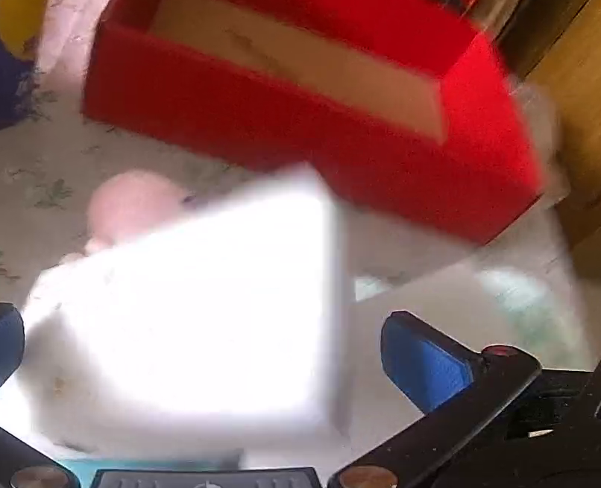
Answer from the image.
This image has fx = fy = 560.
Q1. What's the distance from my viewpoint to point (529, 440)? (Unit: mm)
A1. about 71 mm

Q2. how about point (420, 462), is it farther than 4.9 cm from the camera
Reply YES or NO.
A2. YES

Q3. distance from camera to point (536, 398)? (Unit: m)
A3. about 0.090 m

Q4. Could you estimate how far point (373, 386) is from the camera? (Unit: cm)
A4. about 27.8 cm

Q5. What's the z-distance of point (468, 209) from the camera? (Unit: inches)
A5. about 13.6 in

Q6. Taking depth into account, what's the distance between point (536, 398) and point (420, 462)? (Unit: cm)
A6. about 3.3 cm

